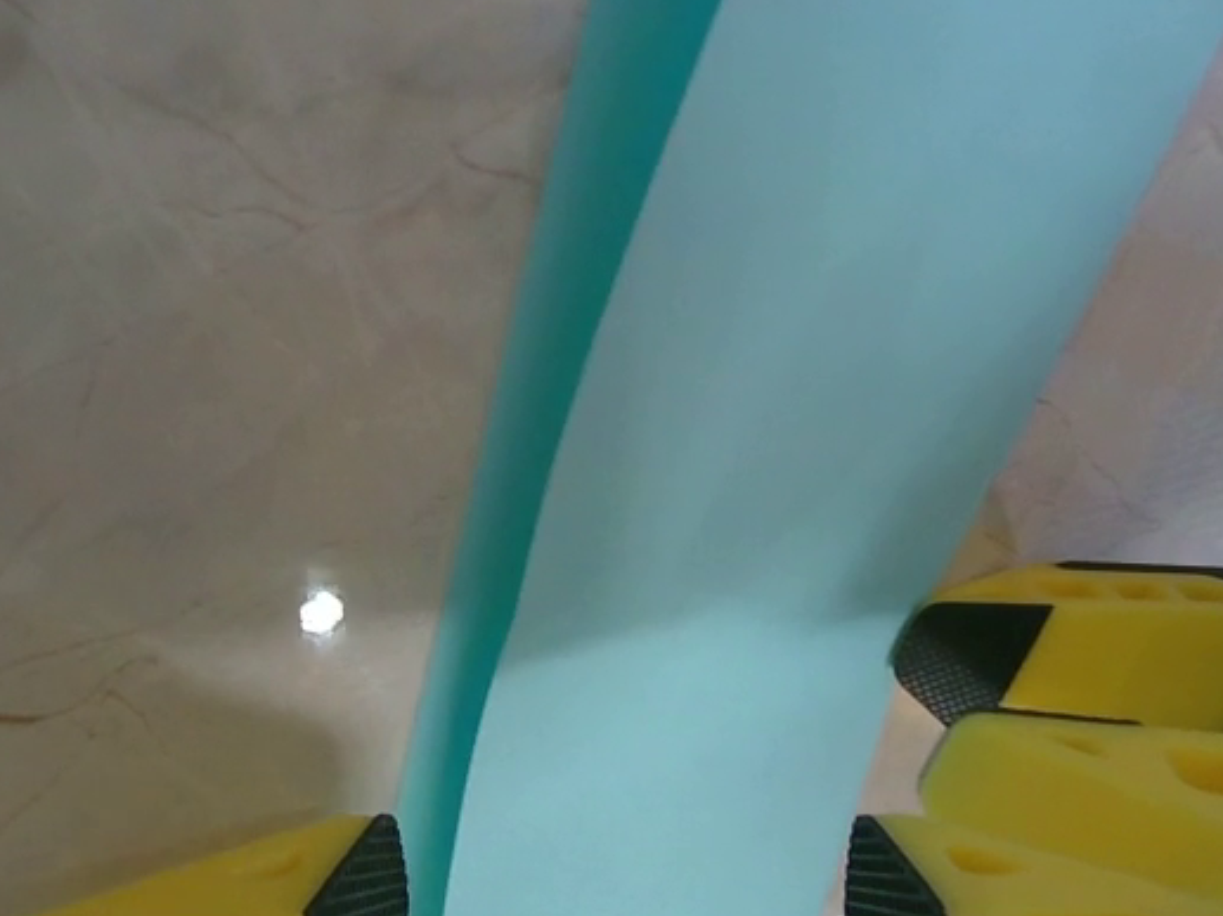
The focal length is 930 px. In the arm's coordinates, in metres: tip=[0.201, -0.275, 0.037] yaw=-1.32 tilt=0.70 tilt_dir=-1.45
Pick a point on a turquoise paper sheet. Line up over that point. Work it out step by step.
Turquoise paper sheet: pixel (921, 133)
Going straight down, the gripper lands at: (507, 746)
Error right in the picture ≈ 0.059 m
Error up in the picture ≈ 0.060 m
Picture right, in the arm's axes = (cos(yaw), sin(yaw)) = (cos(-1.32), sin(-1.32)) = (0.248, -0.969)
Picture up, in the arm's axes = (-sin(yaw), cos(yaw)) = (0.969, 0.248)
Move = error right × picture right + error up × picture up = 0.059 × (0.248, -0.969) + 0.060 × (0.969, 0.248) = (0.073, -0.042) m
Goal = tip + move = (0.201, -0.275) + (0.073, -0.042) = (0.274, -0.317) m
Length of the move = √(0.073² + (-0.042)²) = 0.084 m
Lined up before moving (within 0.02 m)? 0.084 ≥ 0.02, so no
